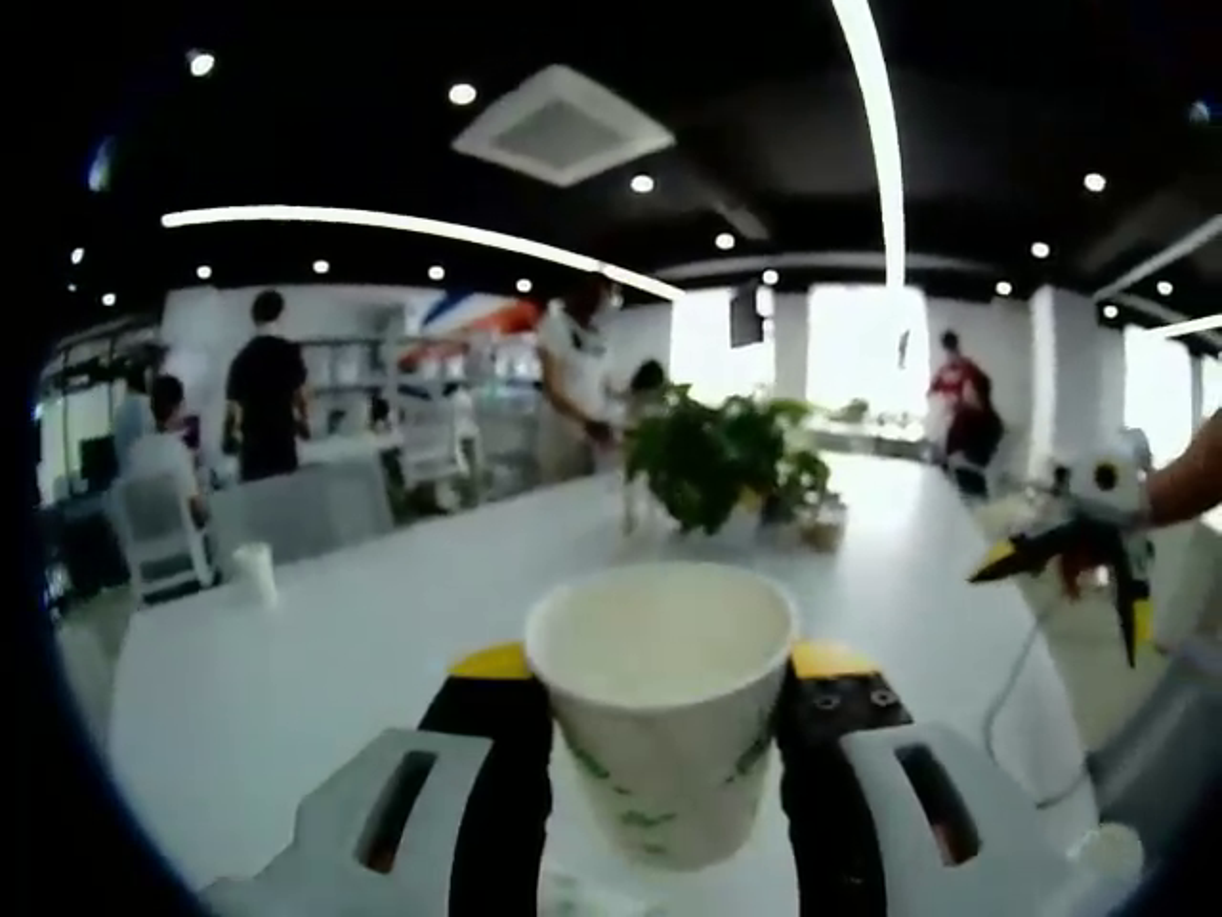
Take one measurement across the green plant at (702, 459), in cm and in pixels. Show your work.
True span: about 34.6 cm
Endpoints: (627, 459), (820, 459)
Span in pixels = 820 - 627 = 193 px
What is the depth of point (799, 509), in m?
0.733
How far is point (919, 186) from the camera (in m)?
2.139
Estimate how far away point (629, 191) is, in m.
3.004
